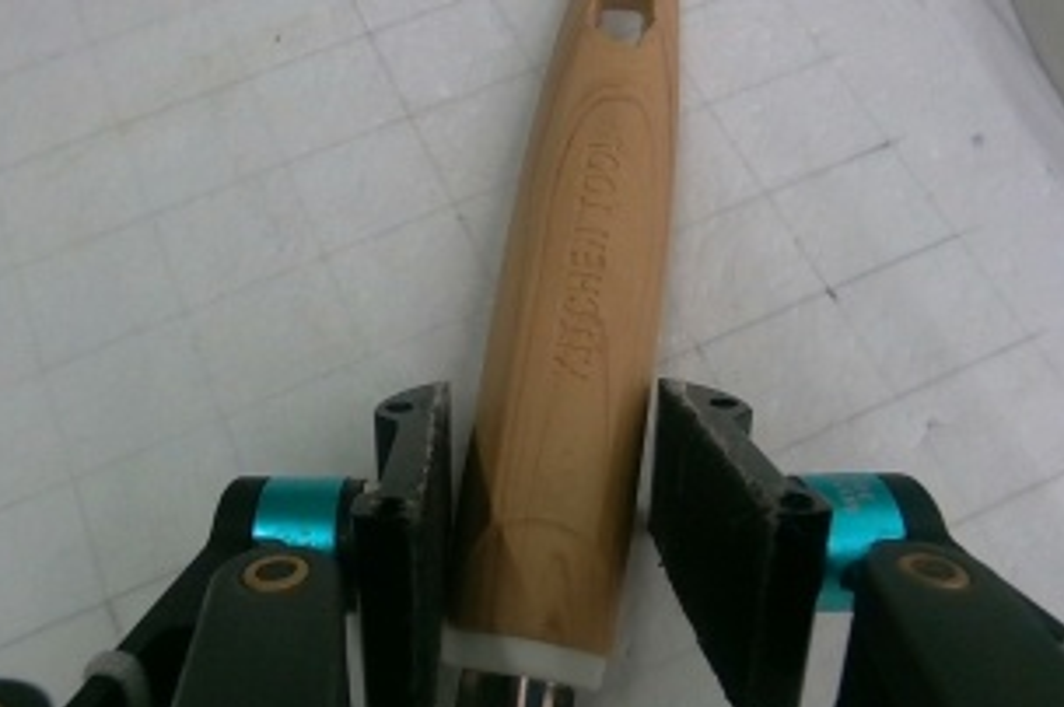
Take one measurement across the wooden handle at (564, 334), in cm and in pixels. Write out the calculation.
True size ≈ 2.0 cm
Endpoints: (493, 324), (656, 347)
Apparent size = √((656 − 493)² + (347 − 324)²) = 165 px
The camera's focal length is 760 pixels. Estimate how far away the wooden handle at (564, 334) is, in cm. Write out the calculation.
Depth = focal length × true size ÷ apparent size = 760 × 2.0 ÷ 165 = 9.2 cm
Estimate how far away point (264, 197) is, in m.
0.13
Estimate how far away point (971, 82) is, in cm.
13.1
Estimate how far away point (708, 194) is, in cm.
12.6
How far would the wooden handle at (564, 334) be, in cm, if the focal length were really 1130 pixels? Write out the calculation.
Depth = focal length × true size ÷ apparent size = 1130 × 2.0 ÷ 165 = 13.7 cm
